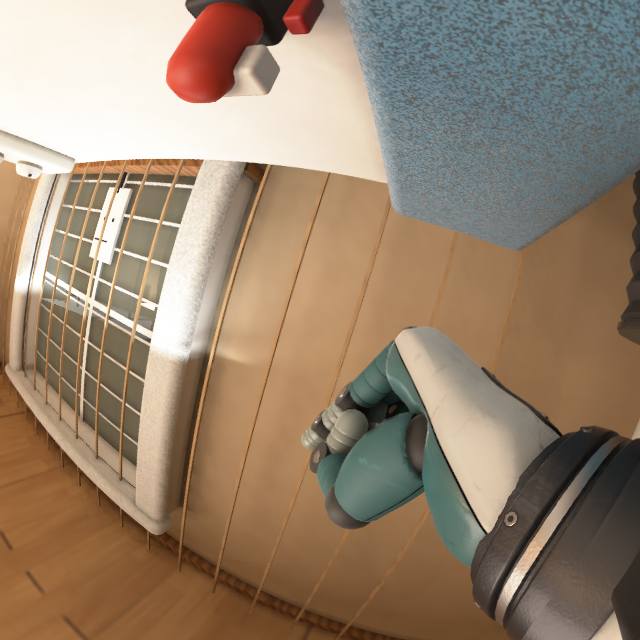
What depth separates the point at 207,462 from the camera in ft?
3.460

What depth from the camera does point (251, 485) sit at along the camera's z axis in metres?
1.002

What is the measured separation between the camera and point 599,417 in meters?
0.675

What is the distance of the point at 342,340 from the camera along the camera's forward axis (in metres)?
0.911

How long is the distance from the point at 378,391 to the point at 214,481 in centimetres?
116.1

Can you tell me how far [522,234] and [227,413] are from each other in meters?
1.005

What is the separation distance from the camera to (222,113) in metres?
0.356

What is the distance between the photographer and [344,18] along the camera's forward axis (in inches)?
6.06

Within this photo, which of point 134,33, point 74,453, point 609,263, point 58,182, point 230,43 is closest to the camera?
point 230,43

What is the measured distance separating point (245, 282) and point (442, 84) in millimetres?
917

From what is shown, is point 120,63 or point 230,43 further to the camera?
point 120,63

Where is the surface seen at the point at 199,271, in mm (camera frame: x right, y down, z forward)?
(-341, -137, 832)

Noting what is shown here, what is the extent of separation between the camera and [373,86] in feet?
0.557

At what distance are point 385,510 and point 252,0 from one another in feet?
0.844

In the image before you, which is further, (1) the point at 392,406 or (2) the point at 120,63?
(2) the point at 120,63

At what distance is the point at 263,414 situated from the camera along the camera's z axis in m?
0.984

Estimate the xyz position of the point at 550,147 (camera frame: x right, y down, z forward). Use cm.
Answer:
(15.7, -11.7, 14.9)

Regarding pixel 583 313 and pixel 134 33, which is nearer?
pixel 134 33

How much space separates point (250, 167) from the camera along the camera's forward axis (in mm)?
891

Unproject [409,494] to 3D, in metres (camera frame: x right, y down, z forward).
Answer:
(0.029, 0.058, 0.089)

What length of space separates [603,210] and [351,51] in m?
1.013

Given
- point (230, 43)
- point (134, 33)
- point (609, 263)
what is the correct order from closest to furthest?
point (230, 43), point (134, 33), point (609, 263)

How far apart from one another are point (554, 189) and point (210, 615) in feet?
5.216
